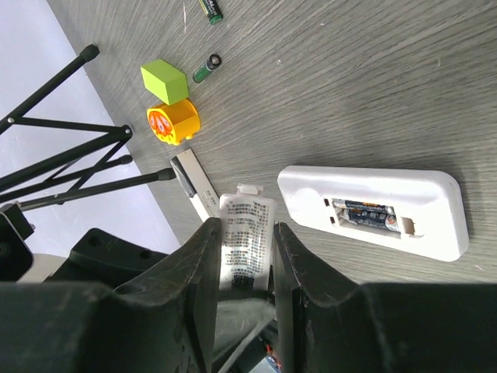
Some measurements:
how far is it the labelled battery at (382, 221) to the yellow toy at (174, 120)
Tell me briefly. Best guess: 22.9 centimetres.
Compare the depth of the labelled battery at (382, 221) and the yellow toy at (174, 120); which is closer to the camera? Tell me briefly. That's the labelled battery.
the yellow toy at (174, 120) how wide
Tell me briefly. 4.0 centimetres wide.
